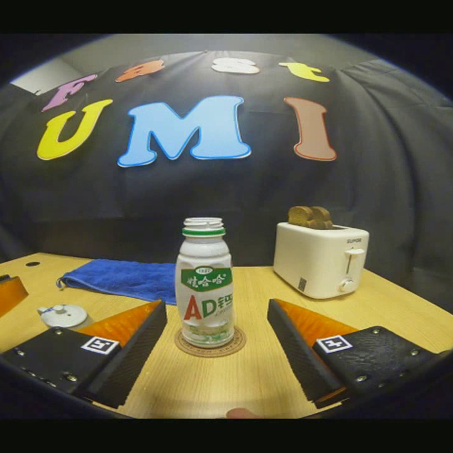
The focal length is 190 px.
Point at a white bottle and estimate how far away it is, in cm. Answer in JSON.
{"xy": [204, 289], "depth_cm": 17.6}
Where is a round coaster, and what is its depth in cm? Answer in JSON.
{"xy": [211, 351], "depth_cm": 19.5}
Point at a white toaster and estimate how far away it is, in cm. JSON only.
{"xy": [320, 258], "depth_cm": 27.8}
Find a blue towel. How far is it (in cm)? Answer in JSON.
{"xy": [122, 277], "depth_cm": 38.1}
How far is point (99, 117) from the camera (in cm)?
43.0
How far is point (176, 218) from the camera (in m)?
0.500
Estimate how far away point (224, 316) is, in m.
0.192
